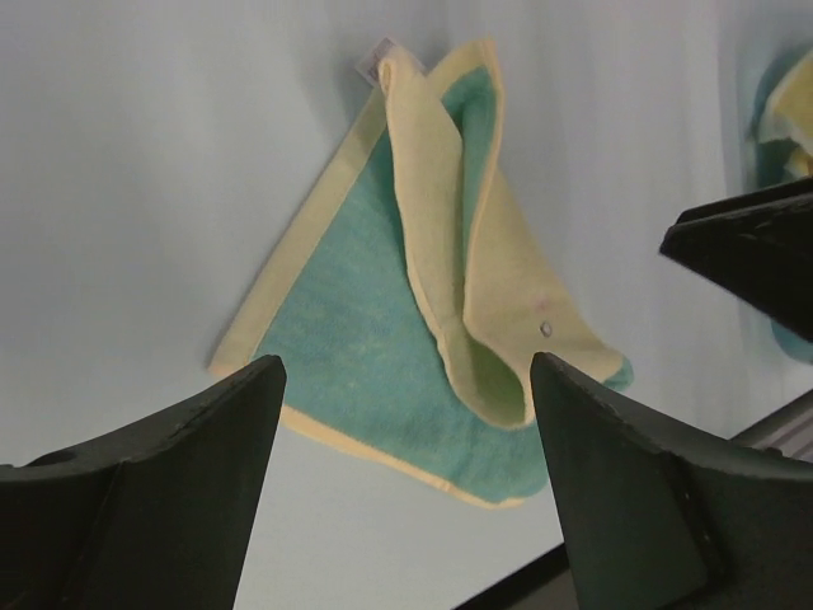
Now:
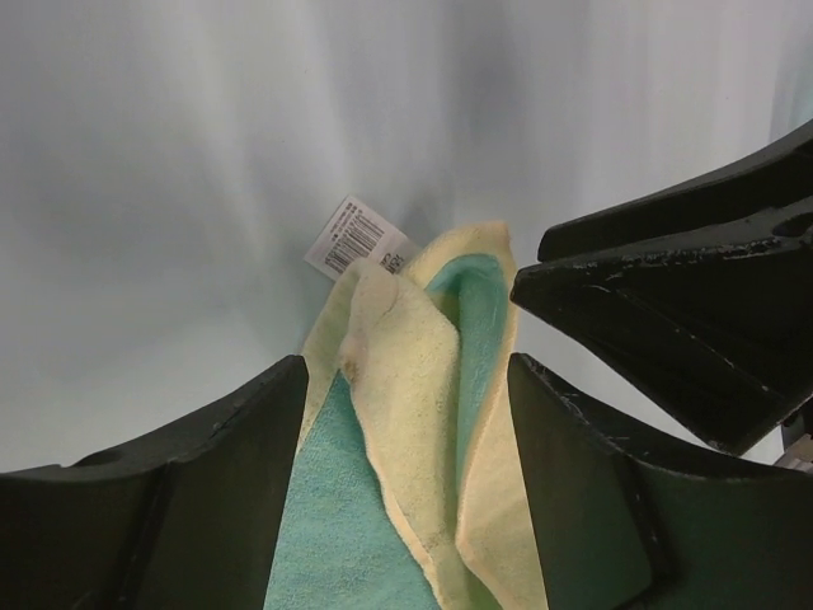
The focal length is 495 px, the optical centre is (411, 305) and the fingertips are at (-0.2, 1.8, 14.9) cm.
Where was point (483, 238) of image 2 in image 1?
[477, 60]
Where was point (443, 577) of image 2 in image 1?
[452, 354]
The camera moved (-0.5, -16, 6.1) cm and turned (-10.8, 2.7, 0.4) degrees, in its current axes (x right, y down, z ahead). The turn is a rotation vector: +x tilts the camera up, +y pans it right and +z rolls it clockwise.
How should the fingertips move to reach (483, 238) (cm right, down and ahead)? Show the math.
In image 1: (477, 60)
Lens distortion: small
Corrected for the turn = (477, 60) rotated by (10.8, -2.7, -0.4) degrees = (458, -68)
Disparity in y = -68 − 238 = -306 px
Pixels from centre = -68 − 305 = -373 px
Depth = (focal length × move down − pixels from centre × move ahead) / disparity = (495 × (-16) − (-373) × 6.1) / (-306) = (-7920 − (-2275.3)) / (-306) = -5644.7 / (-306) = 18.4 cm
Right of the camera = (x − centre x) × depth / focal length = (483 − 411) × 18.4 / 495 = 2.7 cm
Down from the camera = (y − centre y) × depth / focal length = (238 − 305) × 18.4 / 495 = -2.5 cm
From the fingertips = (right, down, depth) − fingertips = (2.7, -2.5, 18.4) − (-0.2, 1.8, 14.9) = (2.9, -4.3, 3.5) cm
Between the fingers? no
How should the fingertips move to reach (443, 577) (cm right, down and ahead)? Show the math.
In image 1: (452, 354)
Lens distortion: small
Corrected for the turn = (452, 354) rotated by (10.8, -2.7, -0.4) degrees = (429, 260)
Disparity in y = 260 − 577 = -317 px
Pixels from centre = 260 − 305 = -45 px
Depth = (focal length × move down − pixels from centre × move ahead) / disparity = (495 × (-16) − (-45) × 6.1) / (-317) = (-7920 − (-274.5)) / (-317) = -7645.5 / (-317) = 24.1 cm
Right of the camera ≈ 1.6 cm
Down from the camera ≈ 13.4 cm
From the fingertips = (right, down, depth) − fingertips = (1.6, 13.4, 24.1) − (-0.2, 1.8, 14.9) = (1.8, 11.6, 9.2) cm
Between the fingers? no
